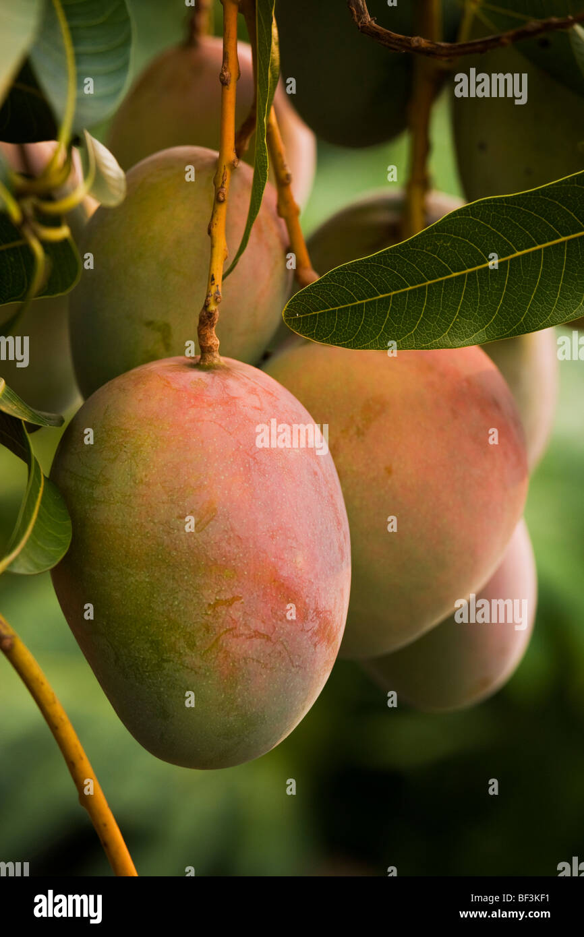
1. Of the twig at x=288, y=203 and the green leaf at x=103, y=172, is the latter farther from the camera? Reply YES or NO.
NO
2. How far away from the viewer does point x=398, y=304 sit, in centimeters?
42.1 cm
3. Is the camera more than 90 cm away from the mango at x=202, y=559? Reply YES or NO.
NO
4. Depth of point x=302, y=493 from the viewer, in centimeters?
39.8 cm
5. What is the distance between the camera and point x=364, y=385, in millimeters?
473 mm
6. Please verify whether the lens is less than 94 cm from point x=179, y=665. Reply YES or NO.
YES
